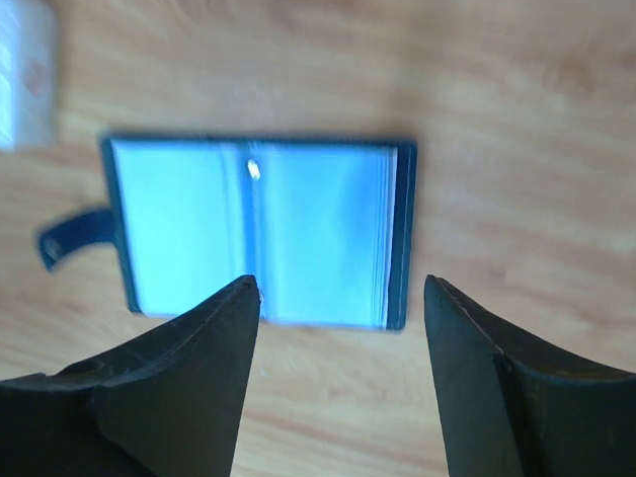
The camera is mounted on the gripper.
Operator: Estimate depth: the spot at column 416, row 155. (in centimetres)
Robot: Approximately 20.6 centimetres
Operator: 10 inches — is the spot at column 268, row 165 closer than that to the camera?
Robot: Yes
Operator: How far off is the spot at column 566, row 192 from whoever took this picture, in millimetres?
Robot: Approximately 205 millimetres
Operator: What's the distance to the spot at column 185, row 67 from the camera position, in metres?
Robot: Approximately 0.211 metres
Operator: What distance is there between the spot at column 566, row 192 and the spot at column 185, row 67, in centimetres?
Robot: Approximately 19.5 centimetres
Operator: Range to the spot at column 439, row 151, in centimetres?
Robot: Approximately 20.8 centimetres
